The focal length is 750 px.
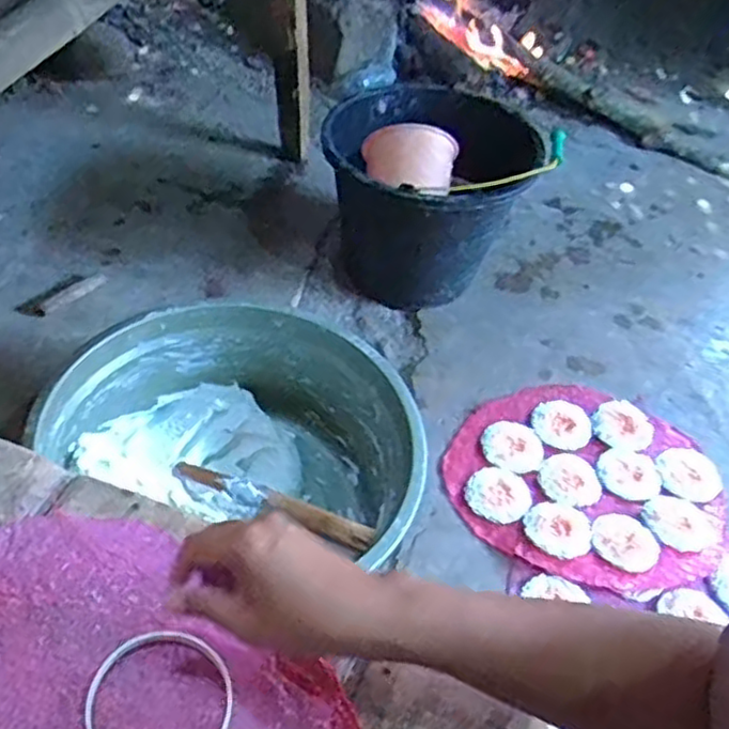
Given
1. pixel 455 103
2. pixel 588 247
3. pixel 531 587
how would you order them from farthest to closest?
pixel 588 247, pixel 455 103, pixel 531 587

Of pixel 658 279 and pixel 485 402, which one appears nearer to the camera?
pixel 485 402

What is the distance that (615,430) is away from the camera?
42.26 inches

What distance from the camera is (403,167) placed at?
3.616 feet

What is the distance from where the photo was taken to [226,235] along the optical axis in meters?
1.241

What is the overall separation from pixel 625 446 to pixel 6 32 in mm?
1008

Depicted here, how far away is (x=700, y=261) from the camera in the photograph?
136.4 centimetres

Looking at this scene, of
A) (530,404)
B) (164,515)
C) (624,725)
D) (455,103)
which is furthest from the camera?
(455,103)

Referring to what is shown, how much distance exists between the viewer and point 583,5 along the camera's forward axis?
186.4 cm

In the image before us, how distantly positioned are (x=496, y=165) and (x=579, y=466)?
51.9cm

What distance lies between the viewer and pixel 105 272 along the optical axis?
1224 mm

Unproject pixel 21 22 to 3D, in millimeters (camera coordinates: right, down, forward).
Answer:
(-462, -460, 988)

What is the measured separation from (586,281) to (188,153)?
78.4 centimetres

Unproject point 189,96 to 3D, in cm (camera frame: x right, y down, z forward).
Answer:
(-37.3, -56.9, 158.0)

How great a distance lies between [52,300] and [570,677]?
37.79 inches

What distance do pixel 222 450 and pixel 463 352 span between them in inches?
16.58

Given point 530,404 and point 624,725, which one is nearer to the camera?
point 624,725

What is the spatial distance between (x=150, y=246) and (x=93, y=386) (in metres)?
0.457

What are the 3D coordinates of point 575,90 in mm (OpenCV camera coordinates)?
(453, -592, 1659)

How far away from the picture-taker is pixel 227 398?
964 mm

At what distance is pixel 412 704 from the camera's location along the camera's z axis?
488 mm

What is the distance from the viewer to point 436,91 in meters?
1.215
